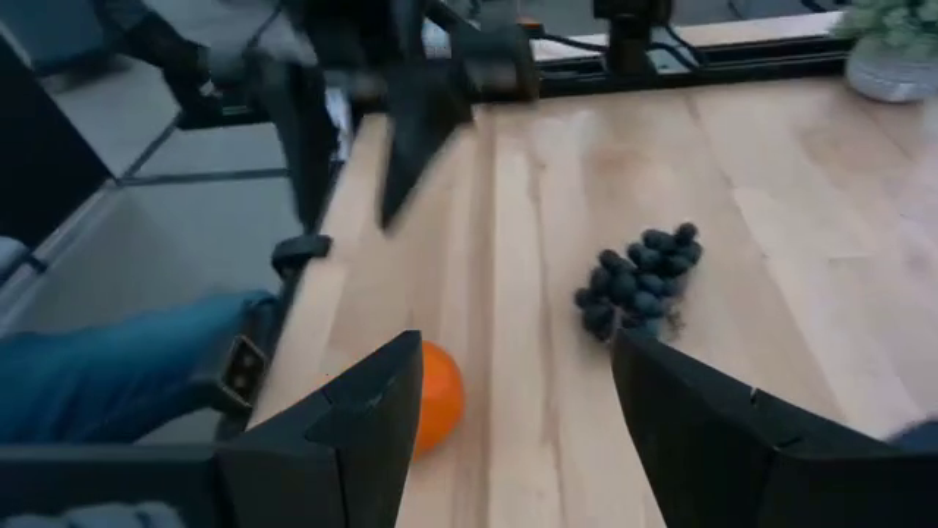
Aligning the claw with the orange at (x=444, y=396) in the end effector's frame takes 2.7 cm to the left and 12.5 cm down.
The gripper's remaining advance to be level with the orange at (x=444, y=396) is 15.4 cm.
